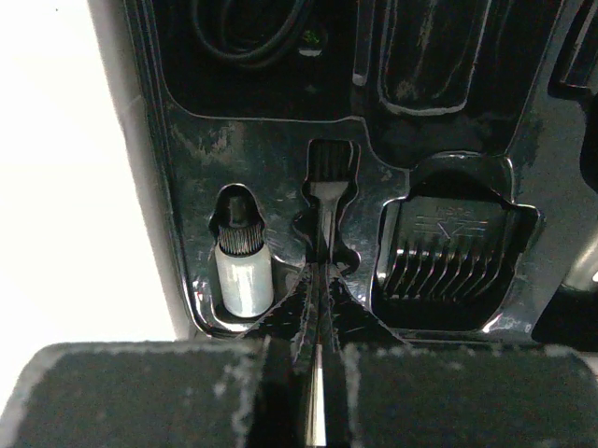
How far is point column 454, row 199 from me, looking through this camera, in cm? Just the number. 13.6
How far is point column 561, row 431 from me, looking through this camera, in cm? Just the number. 2.9
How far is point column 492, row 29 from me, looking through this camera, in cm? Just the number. 12.3
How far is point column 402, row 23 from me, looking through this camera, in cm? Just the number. 12.6
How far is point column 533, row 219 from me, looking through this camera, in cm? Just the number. 13.0
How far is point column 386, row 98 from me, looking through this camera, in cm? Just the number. 14.0
